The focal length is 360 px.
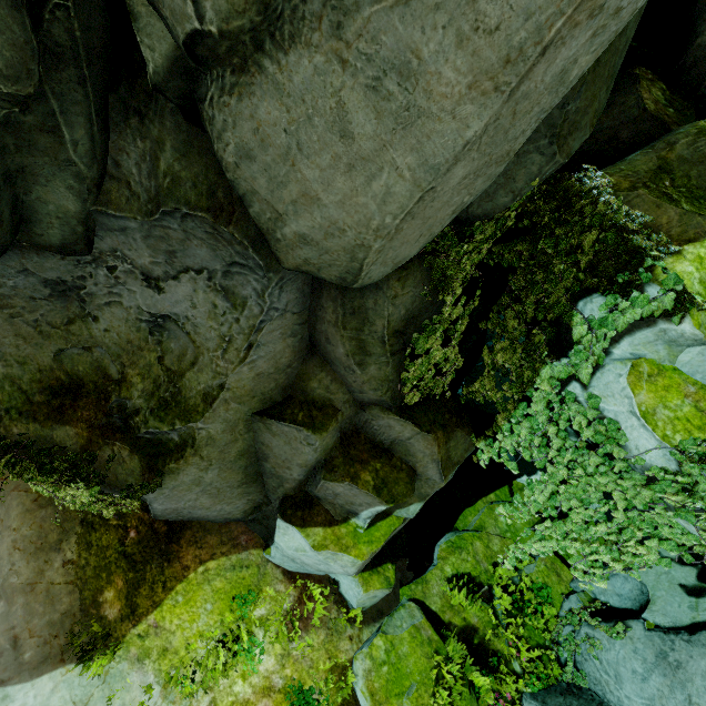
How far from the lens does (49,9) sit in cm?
247

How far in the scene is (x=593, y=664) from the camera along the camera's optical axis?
7789 millimetres

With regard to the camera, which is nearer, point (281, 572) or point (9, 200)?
point (9, 200)

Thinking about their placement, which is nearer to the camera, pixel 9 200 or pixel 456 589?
pixel 9 200

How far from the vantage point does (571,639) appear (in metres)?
8.53

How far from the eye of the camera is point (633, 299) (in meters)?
4.13

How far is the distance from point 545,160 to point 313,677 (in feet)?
31.6

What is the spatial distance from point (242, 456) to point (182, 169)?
14.5 feet

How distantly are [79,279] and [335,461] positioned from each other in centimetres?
456

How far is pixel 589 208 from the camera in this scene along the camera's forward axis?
171 inches

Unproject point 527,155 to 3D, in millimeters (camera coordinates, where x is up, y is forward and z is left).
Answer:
(2242, 4029, -1991)

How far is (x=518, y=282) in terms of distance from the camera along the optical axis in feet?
17.9

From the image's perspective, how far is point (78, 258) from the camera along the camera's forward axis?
4316mm

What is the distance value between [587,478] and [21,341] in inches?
300

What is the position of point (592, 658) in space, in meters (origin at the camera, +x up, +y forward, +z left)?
(-6.78, 7.87, -5.30)

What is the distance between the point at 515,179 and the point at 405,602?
9362mm

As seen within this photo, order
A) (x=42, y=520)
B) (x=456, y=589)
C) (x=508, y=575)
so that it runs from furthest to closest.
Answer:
1. (x=508, y=575)
2. (x=456, y=589)
3. (x=42, y=520)

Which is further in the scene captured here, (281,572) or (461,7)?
(281,572)

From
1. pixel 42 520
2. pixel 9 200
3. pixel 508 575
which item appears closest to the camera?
pixel 9 200

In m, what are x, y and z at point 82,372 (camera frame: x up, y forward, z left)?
(-0.28, 5.22, 3.96)

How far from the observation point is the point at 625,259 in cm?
431

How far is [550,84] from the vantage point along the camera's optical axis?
8.33ft

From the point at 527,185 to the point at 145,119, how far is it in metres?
4.20
